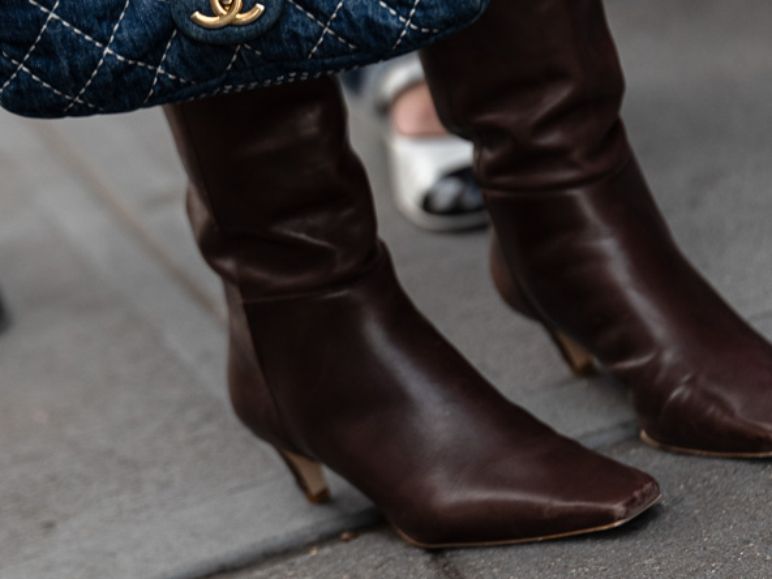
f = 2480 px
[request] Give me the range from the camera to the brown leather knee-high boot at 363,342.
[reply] 1.358 m
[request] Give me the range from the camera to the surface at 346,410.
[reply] 1.359 m
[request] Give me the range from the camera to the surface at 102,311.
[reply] 1.725 m
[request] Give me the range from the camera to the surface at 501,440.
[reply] 1.333 m
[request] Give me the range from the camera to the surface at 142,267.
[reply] 1.774 m
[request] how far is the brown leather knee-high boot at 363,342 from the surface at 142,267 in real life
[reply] 0.438 m
